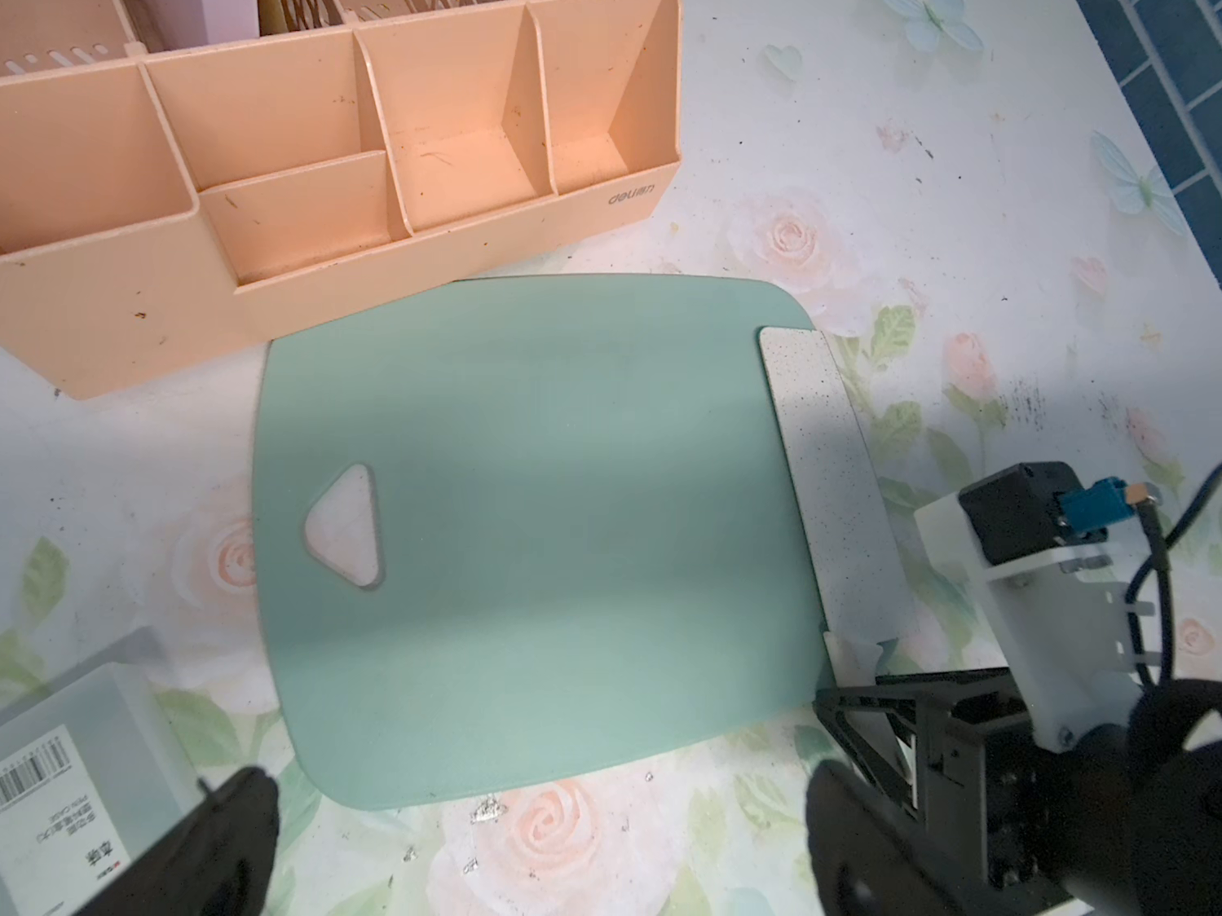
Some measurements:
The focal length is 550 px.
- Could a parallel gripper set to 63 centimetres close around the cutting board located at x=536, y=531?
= yes
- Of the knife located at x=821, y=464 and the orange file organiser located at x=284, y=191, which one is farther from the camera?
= knife
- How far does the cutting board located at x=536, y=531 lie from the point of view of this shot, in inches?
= 11.1
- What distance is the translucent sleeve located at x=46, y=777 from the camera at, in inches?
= 7.7
